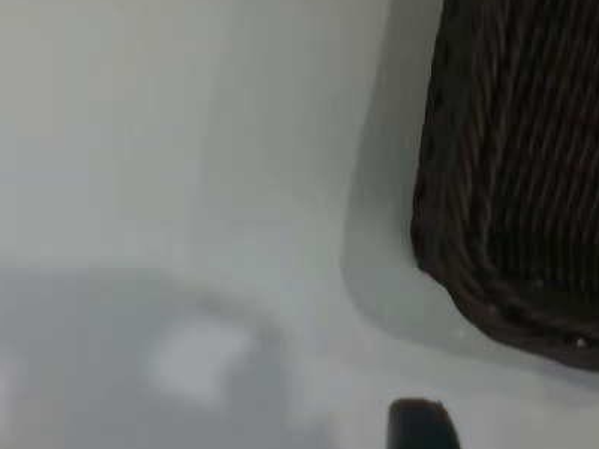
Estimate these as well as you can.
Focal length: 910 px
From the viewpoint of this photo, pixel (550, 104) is 15.9 in away.
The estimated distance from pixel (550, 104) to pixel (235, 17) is 5.6 in.
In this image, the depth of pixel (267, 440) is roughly 15.1 in.
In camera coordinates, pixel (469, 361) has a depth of 15.9 in.
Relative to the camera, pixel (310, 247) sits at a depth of 15.6 in.
